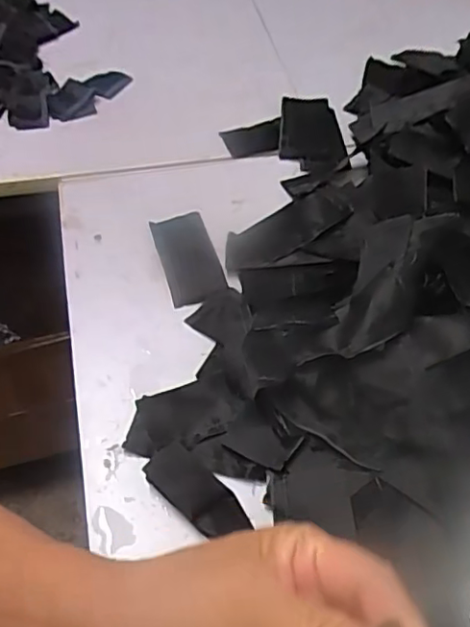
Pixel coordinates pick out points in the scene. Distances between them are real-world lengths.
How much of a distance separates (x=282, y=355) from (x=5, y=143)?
463mm

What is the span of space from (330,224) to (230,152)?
18.3 cm

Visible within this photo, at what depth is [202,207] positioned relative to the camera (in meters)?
0.65

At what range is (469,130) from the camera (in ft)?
2.12

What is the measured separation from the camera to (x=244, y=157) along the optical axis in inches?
28.36

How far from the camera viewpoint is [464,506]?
1.364 feet

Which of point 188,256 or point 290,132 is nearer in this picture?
point 188,256

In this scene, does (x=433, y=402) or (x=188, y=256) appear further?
(x=188, y=256)

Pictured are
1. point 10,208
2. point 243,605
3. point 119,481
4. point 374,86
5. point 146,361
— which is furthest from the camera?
point 374,86

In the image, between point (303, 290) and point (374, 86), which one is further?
point (374, 86)

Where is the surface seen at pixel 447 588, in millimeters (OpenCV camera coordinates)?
(145, 187, 388)

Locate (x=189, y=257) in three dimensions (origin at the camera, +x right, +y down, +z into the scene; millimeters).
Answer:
(-45, -51, 594)

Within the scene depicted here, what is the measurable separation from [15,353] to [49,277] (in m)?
0.18

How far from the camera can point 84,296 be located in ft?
1.86

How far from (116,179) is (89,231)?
0.09m

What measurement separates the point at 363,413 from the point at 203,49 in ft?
2.69

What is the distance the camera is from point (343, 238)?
23.78 inches

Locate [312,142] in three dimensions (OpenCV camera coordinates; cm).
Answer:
(8.7, -18.9, 71.5)

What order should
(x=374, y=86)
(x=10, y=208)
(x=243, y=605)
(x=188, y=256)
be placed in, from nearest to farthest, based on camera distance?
(x=243, y=605)
(x=188, y=256)
(x=10, y=208)
(x=374, y=86)

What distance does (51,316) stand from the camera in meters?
1.13

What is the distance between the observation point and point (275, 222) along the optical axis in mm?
625

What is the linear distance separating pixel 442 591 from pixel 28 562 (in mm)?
292

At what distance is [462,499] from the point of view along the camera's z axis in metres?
0.42
